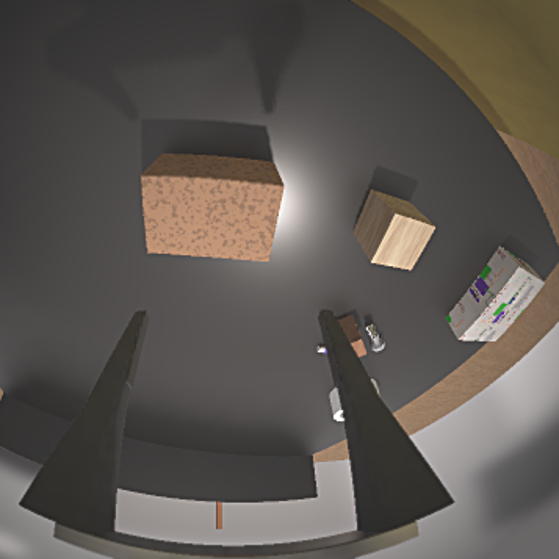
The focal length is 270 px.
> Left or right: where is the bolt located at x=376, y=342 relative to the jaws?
right
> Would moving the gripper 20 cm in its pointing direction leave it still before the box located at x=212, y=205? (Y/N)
N.
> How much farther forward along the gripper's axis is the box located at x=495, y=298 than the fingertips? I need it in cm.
8.5
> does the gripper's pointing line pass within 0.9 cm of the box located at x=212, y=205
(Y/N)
N.
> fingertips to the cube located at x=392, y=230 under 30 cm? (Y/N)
Y.
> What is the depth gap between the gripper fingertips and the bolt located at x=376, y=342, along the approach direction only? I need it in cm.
11.4
